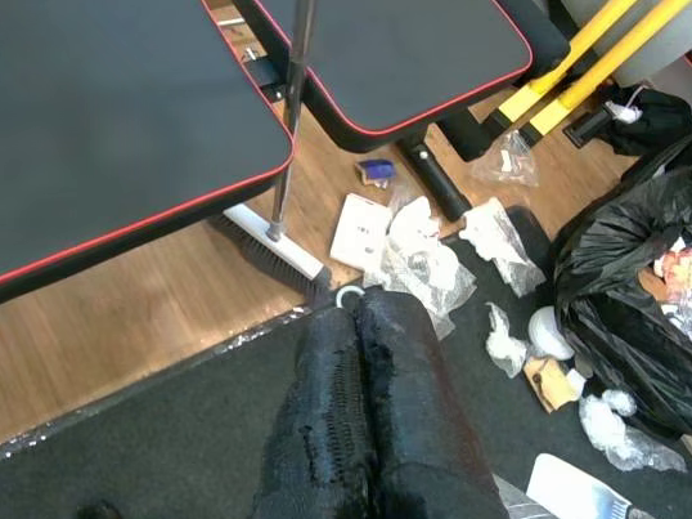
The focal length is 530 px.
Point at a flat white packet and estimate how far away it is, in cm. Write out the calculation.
Location: (363, 226)
Endpoints: (337, 226), (385, 240)
Size in the image = √((385 − 337)² + (240 − 226)²) = 50 px
Actual size ≈ 9.0 cm
Depth = focal length × actual size ÷ size in the image = 530 × 9.0 ÷ 50 = 95.4 cm
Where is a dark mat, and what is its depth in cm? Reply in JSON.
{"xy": [107, 470], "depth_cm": 69.2}
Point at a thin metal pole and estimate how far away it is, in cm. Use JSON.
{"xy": [300, 70], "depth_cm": 45.7}
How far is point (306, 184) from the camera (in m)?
0.958
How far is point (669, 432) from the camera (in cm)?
91.4
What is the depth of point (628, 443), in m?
0.937
